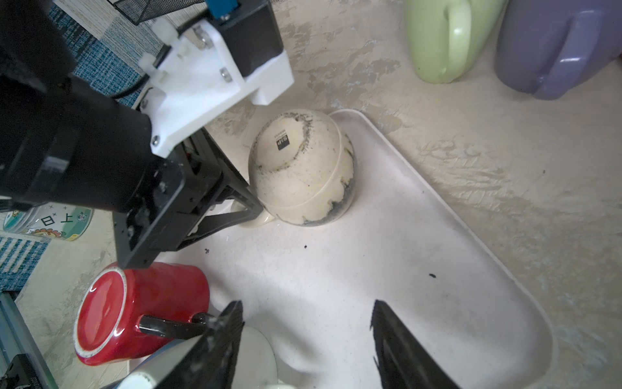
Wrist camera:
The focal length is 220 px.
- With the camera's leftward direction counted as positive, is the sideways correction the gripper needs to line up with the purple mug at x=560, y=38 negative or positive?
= negative
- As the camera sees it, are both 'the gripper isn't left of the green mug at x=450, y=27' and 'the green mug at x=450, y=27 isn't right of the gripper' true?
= no
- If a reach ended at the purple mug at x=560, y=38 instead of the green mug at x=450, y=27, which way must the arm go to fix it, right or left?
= left
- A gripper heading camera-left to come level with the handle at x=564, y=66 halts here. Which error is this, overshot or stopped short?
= overshot
